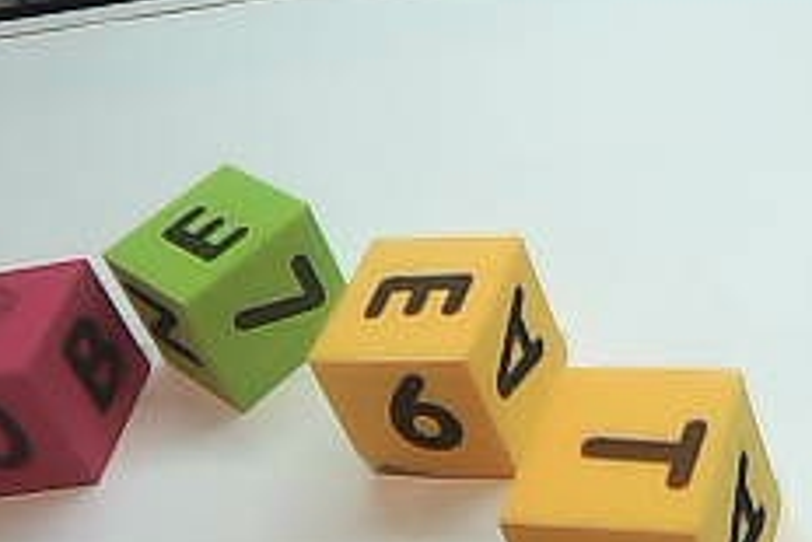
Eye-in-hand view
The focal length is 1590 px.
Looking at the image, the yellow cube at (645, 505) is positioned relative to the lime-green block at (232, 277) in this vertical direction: down.
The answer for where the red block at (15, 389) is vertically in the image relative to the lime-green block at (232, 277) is down.
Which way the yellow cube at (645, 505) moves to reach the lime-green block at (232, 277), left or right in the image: left.
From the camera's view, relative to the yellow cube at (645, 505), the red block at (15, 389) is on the left.
